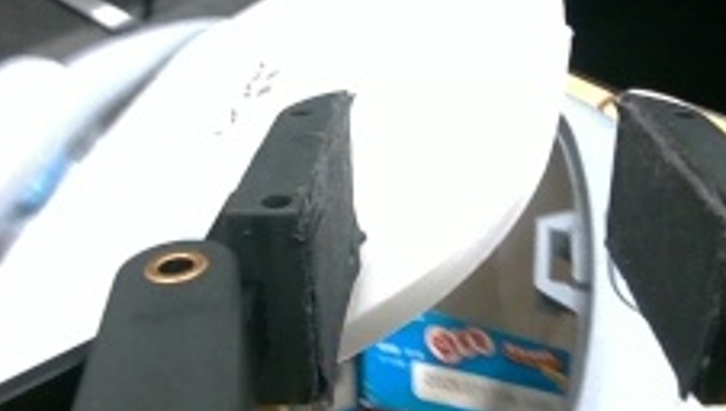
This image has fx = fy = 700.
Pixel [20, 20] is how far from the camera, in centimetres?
Maybe 195.2 cm.
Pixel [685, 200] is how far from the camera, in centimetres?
Maybe 8.3 cm.
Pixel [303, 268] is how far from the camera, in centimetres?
Maybe 8.1 cm.
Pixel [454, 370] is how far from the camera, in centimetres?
Maybe 22.4 cm.
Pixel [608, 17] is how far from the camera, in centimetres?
Maybe 129.2 cm.
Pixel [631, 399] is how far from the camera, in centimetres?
Maybe 15.4 cm.
